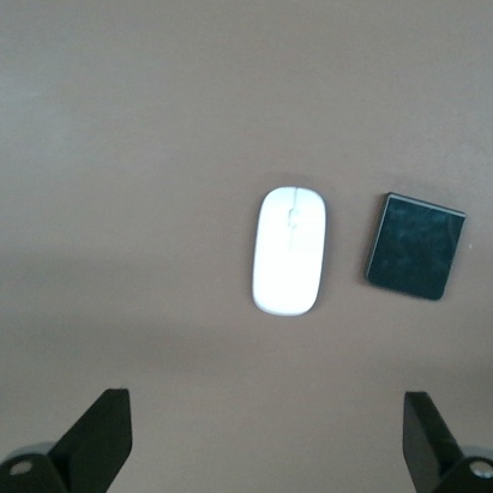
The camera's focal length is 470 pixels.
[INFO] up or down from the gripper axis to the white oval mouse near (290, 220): up
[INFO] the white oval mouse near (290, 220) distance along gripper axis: 23.3 cm
